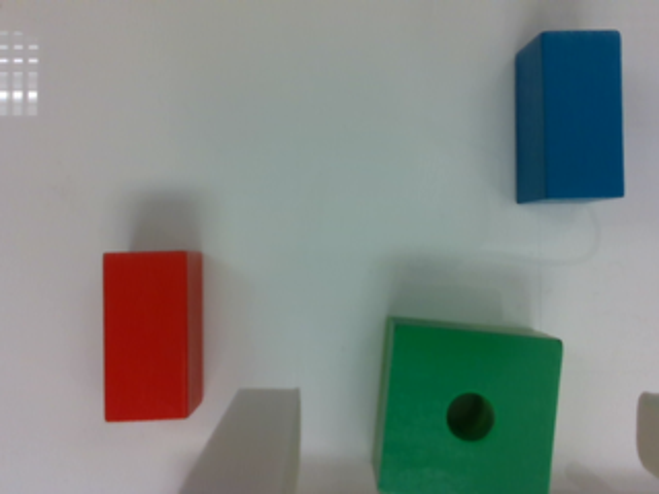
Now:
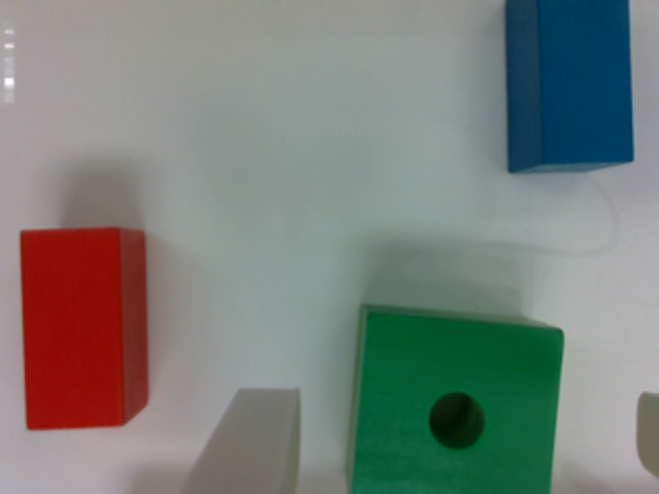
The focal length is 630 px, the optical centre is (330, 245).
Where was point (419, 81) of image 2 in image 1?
[438, 123]
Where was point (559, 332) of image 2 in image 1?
[558, 342]
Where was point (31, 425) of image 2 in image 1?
[109, 417]
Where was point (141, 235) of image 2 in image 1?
[199, 256]
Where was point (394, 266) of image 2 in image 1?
[415, 283]
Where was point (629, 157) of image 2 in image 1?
[620, 193]
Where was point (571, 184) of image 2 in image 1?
[571, 213]
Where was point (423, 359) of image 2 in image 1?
[441, 364]
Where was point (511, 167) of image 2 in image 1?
[519, 198]
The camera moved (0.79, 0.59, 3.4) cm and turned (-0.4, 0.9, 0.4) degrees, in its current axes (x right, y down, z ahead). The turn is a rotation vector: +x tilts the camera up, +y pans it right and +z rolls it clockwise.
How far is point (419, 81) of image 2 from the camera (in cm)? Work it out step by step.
Same point in image 1: (438, 123)
Lens distortion: small
Corrected for the turn = (438, 123) rotated by (0.4, -0.9, -0.4) degrees = (427, 118)
Parallax in y = 118 - 81 = 37 px
Pixels from centre = 118 - 245 = -127 px
Depth = (focal length * move down - pixels from centre * move ahead) / parallax = (630 * 0.59 - (-127) * 3.4) / 37 = (371.7 - (-431.8)) / 37 = 803.5 / 37 = 21.7 cm
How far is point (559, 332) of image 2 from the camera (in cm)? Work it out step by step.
Same point in image 1: (558, 342)
Lens distortion: small
Corrected for the turn = (558, 342) rotated by (0.4, -0.9, -0.4) degrees = (547, 335)
Parallax in x = 547 - 559 = -12 px
Pixels from centre = 547 - 330 = 217 px
Depth = (focal length * move right - pixels from centre * move ahead) / parallax = (630 * 0.79 - 217 * 3.4) / (-12) = (497.7 - 737.8) / (-12) = -240.1 / (-12) = 20.0 cm
